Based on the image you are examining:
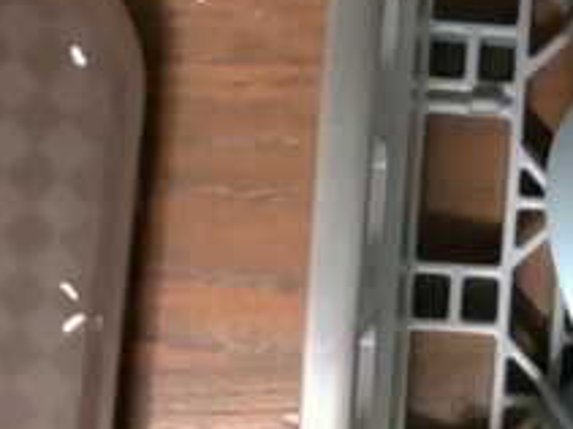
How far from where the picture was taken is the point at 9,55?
0.28 meters

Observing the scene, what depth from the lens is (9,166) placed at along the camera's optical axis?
278 millimetres

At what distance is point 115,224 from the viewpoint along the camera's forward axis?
0.890ft

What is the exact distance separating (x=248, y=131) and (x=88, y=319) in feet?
0.24

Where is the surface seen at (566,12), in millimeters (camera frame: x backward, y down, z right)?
(-233, -56, 76)

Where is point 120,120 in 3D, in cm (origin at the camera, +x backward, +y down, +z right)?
(-27.1, -2.7, -4.6)

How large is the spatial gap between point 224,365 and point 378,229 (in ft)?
0.31

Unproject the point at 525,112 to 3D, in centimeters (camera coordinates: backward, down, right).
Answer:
(-24.6, -2.9, 6.9)

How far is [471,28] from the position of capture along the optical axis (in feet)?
0.78

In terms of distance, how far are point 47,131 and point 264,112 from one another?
0.06 meters

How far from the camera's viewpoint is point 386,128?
0.19m

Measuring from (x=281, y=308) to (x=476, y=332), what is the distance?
0.06m

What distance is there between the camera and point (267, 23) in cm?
26.6

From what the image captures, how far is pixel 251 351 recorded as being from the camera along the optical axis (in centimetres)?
26.8

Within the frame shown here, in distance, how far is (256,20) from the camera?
0.27 m

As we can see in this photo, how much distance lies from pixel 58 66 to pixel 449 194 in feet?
0.39

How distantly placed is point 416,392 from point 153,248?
0.09m

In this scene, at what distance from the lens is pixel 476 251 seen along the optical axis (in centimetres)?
25.0
